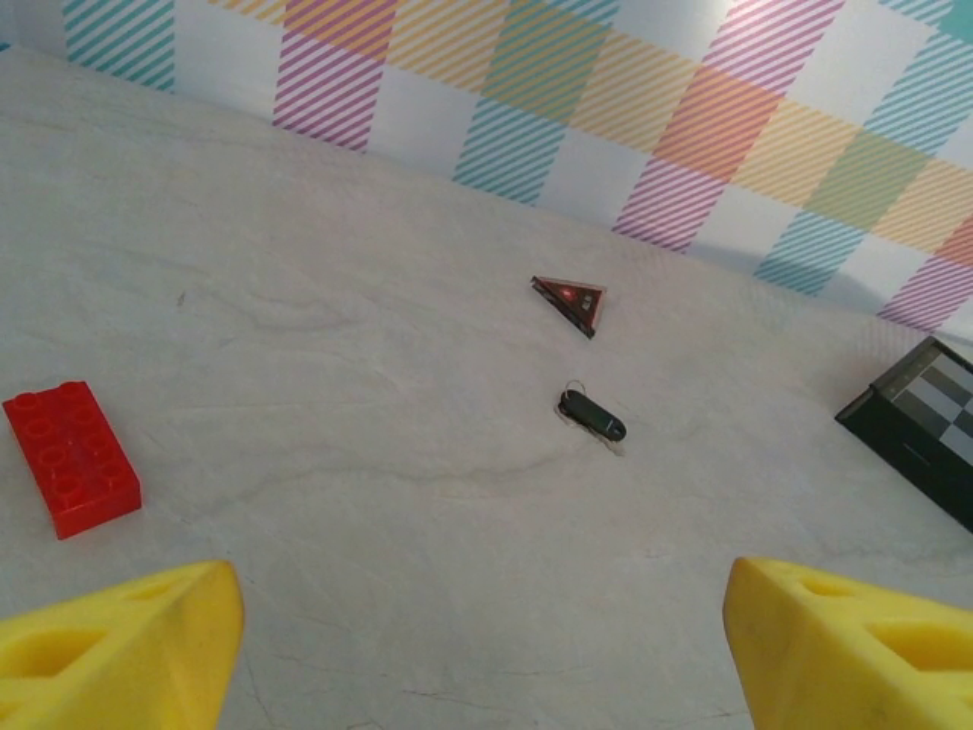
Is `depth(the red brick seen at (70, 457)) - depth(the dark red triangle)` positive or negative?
negative

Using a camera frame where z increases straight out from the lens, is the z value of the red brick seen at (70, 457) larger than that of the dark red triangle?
no

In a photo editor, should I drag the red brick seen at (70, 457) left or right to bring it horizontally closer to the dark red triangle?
right

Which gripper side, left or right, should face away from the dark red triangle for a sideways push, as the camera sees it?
left

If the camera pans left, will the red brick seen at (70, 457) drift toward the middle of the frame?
yes

